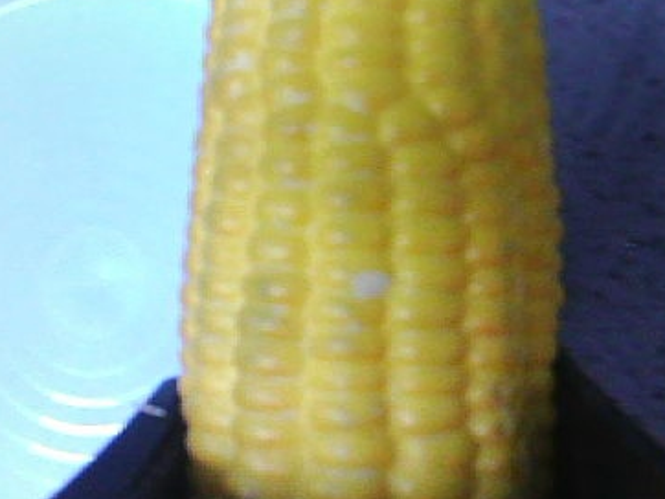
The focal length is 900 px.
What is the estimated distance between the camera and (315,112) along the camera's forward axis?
0.093 m

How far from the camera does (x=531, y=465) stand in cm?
9.8

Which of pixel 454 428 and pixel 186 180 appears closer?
pixel 454 428

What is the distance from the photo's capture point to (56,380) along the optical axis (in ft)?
0.764

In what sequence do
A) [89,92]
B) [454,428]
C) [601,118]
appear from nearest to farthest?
[454,428]
[601,118]
[89,92]

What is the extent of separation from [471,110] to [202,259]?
3.3cm

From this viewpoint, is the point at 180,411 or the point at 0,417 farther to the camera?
the point at 0,417

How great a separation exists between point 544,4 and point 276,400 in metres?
0.163

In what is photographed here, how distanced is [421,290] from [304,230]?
0.013 meters

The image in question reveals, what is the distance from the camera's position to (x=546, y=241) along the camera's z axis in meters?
0.103

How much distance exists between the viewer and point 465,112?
94 mm

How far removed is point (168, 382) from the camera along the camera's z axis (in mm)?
107

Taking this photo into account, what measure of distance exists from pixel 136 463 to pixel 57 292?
155 millimetres

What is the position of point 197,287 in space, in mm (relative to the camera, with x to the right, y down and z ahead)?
(-15, 4, 100)

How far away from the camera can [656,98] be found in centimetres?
21.6

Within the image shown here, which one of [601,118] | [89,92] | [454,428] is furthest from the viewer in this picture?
[89,92]

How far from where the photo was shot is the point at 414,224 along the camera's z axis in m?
0.091

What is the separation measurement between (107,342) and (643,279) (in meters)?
0.132

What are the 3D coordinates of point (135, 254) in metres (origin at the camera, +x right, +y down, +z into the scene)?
(-0.050, 0.001, 0.233)

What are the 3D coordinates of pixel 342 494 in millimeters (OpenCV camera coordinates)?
(1, 24, 89)

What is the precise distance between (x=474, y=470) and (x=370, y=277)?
2.2 cm

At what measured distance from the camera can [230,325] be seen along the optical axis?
9.5 centimetres

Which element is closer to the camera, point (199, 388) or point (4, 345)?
point (199, 388)
